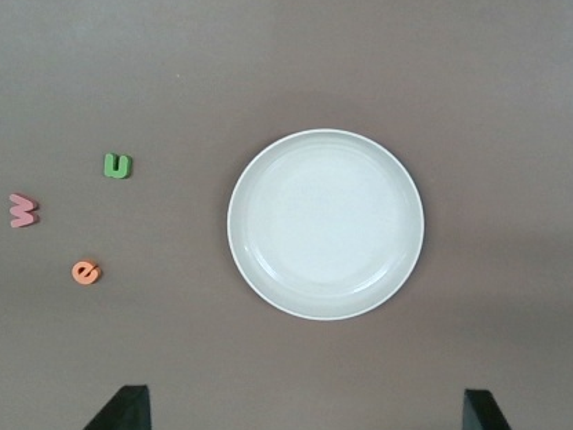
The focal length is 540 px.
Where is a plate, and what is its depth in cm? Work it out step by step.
Location: (325, 225)
Endpoints: (227, 224), (423, 224)
Apparent span = 423 - 227 = 196 px
Actual span ≈ 19.9 cm
Distance from the camera = focal length * actual span / apparent span = 540 * 19.9 / 196 = 54.8 cm
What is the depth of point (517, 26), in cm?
52.7
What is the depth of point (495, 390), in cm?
60.0
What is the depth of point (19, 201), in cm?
55.4
